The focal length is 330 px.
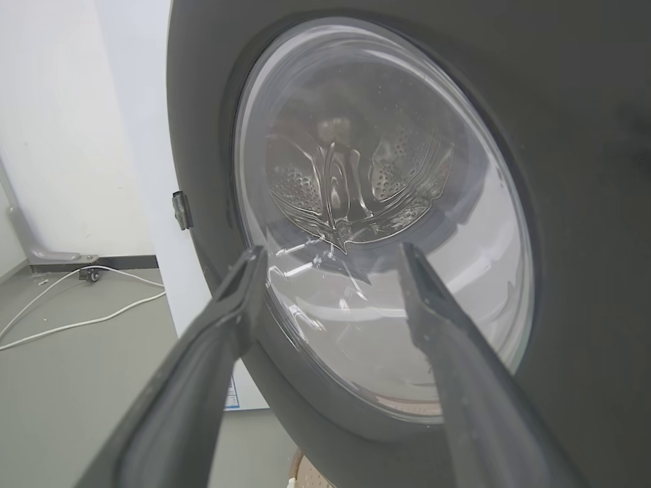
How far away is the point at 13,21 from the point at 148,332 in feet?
2.78

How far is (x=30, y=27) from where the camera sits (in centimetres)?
80.2

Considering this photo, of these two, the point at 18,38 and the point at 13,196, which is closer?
the point at 18,38

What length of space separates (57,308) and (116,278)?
173 mm

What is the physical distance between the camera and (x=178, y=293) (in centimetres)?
51.1

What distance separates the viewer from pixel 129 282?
1.09m

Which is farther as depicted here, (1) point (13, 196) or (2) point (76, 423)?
(1) point (13, 196)

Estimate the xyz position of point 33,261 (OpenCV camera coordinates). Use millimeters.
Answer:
(-941, 56, 1085)

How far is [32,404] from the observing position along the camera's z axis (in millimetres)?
698

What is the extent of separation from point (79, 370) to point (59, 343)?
0.432ft

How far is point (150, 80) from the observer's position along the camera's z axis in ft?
1.23

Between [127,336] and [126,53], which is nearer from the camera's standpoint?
[126,53]

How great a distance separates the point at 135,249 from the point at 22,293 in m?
0.35

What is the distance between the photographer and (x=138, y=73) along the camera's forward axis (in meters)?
0.37

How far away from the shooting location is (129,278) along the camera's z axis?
43.46 inches

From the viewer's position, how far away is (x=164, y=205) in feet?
1.45

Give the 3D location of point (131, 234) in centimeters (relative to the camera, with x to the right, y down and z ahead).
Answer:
(-62.3, -3.2, 108.9)

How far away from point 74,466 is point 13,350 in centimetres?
44.0

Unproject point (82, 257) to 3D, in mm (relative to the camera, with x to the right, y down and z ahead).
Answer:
(-786, 42, 1096)

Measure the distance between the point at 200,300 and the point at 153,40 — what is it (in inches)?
13.58

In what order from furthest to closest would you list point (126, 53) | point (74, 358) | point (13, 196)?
point (13, 196)
point (74, 358)
point (126, 53)

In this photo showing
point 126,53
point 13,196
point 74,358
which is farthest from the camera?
point 13,196

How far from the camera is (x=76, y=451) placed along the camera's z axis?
2.006 ft
